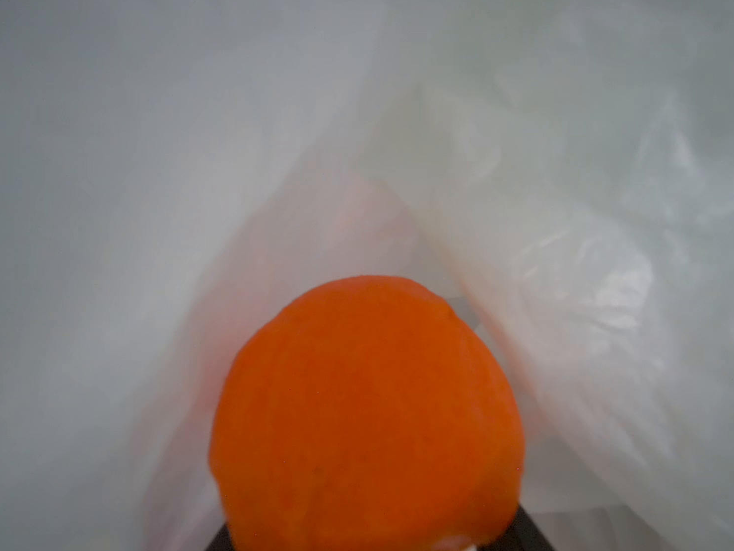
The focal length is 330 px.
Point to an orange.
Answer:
[367,422]

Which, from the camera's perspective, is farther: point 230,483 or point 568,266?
point 568,266

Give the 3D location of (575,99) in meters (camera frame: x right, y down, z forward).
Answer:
(0.103, -0.081, 0.166)

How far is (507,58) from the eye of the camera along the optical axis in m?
0.190

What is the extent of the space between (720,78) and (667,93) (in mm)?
17

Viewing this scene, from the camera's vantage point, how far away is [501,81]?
18.8 cm

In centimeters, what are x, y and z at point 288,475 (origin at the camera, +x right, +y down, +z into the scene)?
(-1.5, 3.5, 6.2)

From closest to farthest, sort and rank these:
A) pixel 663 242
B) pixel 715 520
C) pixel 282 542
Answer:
pixel 282 542
pixel 715 520
pixel 663 242

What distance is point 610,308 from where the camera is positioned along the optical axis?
13.5cm

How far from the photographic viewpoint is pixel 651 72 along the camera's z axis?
15.3cm

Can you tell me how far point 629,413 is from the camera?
12.2cm

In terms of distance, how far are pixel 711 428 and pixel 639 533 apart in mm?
42

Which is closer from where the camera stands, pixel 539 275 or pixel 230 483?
pixel 230 483

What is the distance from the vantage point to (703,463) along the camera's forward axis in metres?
0.110

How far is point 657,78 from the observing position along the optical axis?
151mm

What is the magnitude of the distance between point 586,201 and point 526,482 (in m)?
0.116

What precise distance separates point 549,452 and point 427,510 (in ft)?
0.317

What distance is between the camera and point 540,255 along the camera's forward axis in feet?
0.500
